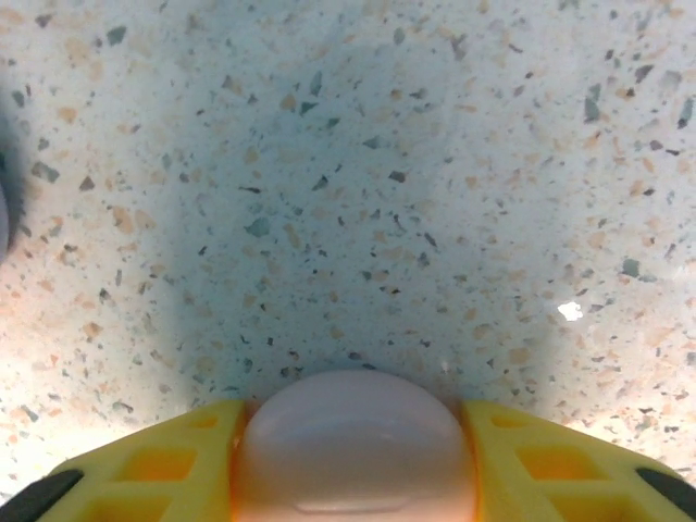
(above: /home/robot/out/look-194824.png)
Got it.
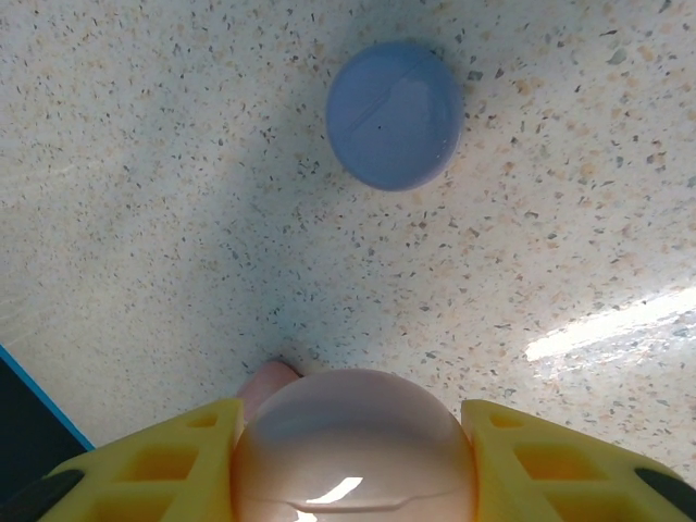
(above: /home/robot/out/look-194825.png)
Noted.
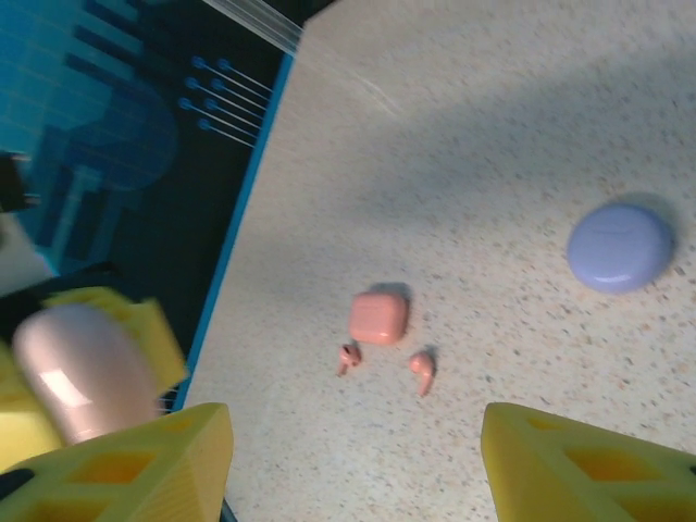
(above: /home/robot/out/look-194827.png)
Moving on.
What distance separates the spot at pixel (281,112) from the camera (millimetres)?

707 mm.

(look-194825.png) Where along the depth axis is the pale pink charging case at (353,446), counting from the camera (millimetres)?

74 mm.

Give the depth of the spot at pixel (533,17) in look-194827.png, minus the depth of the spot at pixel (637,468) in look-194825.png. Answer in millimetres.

271 mm.

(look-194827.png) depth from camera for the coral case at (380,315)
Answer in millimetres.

351 mm.

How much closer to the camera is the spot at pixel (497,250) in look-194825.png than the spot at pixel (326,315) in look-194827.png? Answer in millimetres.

279 mm.

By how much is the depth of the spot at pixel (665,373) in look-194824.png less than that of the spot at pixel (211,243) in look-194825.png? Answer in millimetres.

153 mm.

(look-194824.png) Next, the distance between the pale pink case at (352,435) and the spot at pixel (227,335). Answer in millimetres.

33 mm.

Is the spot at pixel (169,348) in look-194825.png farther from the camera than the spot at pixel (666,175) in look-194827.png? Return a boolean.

True

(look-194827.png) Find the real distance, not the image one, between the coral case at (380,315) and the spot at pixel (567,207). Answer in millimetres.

160 mm.

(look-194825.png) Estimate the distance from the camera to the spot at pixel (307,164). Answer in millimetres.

187 mm.

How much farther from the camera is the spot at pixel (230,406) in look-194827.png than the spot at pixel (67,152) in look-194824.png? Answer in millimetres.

486 mm.

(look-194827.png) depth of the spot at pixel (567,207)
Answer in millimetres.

269 mm.

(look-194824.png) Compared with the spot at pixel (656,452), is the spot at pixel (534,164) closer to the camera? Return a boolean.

True

